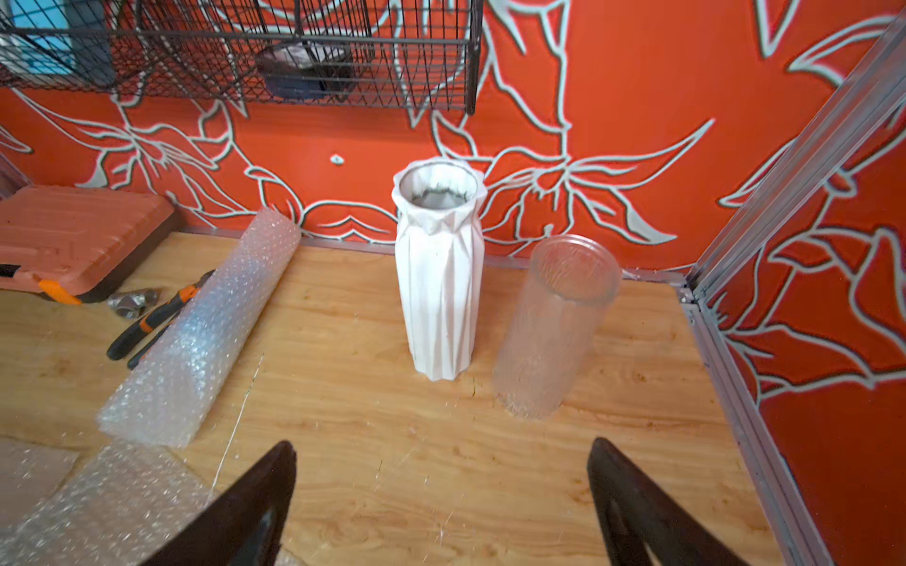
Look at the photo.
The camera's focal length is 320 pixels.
Question: How far ahead of the fingertips is the white vase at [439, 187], measured along the gripper's pointing direction (cm)? Round it.
Answer: 21 cm

Question: In the approach direction, what's the distance between the fingertips and the bubble wrap at [155, 411] (cm)? Round it.
Answer: 16 cm

Question: Which vertical way does the arm shift, in its camera's picture, to aim straight at the white vase?
Answer: Up

